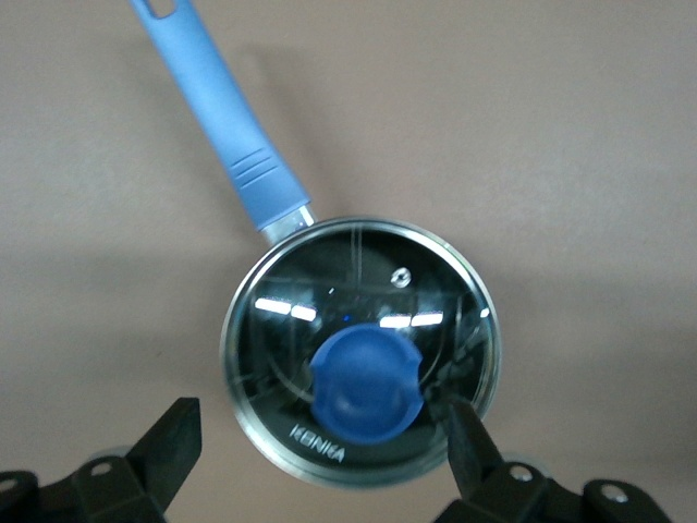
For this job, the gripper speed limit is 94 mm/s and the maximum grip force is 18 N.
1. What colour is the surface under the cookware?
Beige or light brown
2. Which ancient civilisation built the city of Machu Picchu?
The Inca built Machu Picchu.
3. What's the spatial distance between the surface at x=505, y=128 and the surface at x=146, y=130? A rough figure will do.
28 centimetres
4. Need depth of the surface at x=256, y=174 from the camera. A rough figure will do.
25 centimetres
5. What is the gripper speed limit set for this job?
94 mm/s
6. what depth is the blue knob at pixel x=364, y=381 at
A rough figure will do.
21 centimetres
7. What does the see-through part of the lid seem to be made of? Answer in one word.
Glass
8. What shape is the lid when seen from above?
Round
